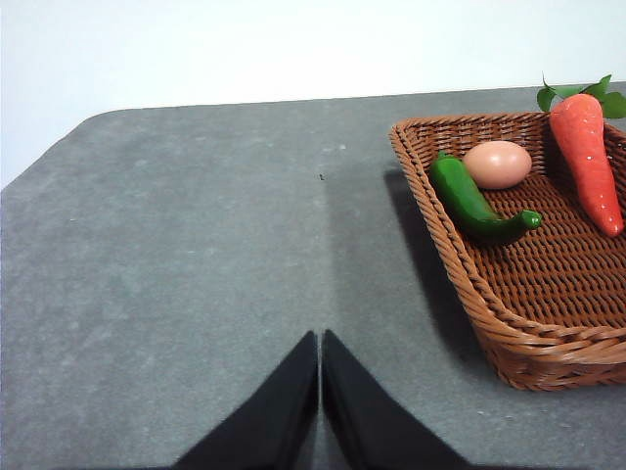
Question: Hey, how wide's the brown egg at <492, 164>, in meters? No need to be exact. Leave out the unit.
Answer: 0.06

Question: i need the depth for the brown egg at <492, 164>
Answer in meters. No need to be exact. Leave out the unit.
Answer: 0.40

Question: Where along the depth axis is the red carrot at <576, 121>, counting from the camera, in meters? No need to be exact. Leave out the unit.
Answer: 0.39

